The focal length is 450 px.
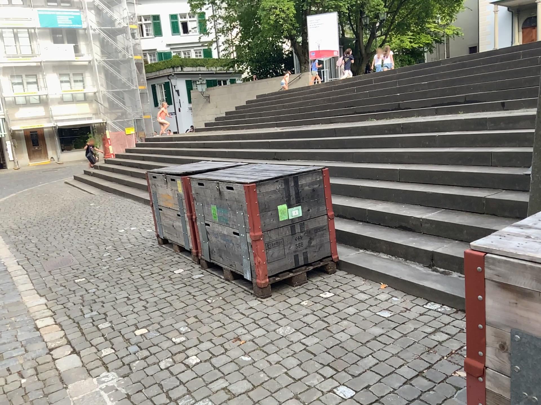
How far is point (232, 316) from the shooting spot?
3.28 metres

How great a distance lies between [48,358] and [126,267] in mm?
1770

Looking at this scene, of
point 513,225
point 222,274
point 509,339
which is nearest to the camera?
point 509,339

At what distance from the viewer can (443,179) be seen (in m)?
4.35

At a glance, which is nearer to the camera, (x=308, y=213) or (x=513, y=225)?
(x=513, y=225)

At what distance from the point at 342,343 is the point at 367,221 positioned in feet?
6.53

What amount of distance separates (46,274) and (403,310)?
12.1 ft

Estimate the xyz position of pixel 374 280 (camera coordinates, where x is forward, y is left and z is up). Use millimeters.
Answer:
(3611, -868, -626)

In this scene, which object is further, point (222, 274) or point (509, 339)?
point (222, 274)

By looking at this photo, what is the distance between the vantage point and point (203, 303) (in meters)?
3.57

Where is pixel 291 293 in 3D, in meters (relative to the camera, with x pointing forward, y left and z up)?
(3.57, -0.20, -0.72)

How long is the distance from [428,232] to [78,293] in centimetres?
316

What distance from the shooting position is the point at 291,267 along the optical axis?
12.2 ft

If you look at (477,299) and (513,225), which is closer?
(477,299)

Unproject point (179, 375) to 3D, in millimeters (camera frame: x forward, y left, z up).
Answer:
(2588, 496, -996)

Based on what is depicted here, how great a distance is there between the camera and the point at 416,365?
2.42 metres

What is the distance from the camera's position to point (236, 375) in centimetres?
252

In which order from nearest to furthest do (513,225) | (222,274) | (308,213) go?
(513,225) < (308,213) < (222,274)

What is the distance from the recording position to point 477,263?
143 cm

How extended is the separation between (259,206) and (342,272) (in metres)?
0.99

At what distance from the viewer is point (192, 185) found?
428 cm

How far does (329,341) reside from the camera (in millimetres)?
2773

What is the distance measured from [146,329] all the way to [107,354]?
1.16 feet
